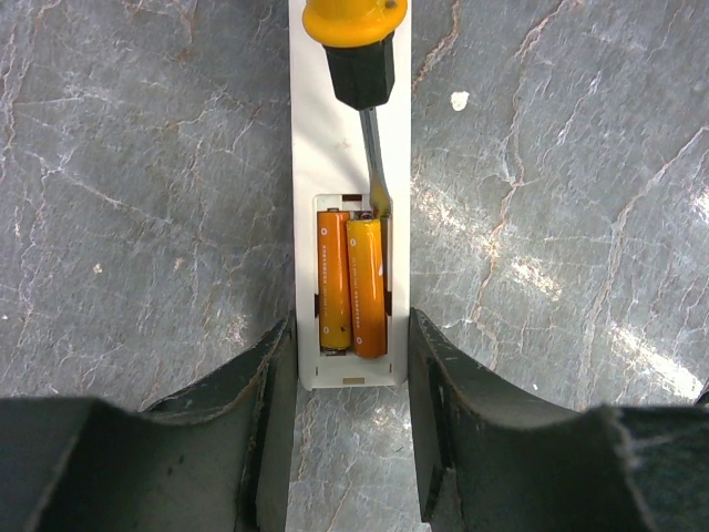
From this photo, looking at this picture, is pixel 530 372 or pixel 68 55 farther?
pixel 530 372

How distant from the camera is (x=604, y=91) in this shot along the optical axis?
157 millimetres

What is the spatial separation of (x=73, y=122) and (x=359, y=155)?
94 millimetres

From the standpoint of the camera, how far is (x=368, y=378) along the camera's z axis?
13.8 cm

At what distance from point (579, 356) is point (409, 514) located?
89 millimetres

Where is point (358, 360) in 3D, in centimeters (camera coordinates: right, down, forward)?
(-0.1, 2.9, 13.6)

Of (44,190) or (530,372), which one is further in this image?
(530,372)

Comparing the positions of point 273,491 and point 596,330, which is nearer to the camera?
point 273,491

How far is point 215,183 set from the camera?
14.5 centimetres

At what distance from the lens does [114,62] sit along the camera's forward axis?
0.14 meters

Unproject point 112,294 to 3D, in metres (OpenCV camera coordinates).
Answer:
(-0.084, 0.009, 0.145)

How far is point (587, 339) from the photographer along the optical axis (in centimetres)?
16.6

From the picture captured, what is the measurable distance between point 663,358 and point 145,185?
20.3cm

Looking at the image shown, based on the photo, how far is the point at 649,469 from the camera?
0.03 m

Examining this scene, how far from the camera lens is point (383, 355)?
136 mm

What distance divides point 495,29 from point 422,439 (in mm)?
137

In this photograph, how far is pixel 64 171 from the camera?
5.49 inches

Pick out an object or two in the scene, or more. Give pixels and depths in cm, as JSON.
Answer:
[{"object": "white remote control", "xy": [349, 145], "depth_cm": 12.8}]
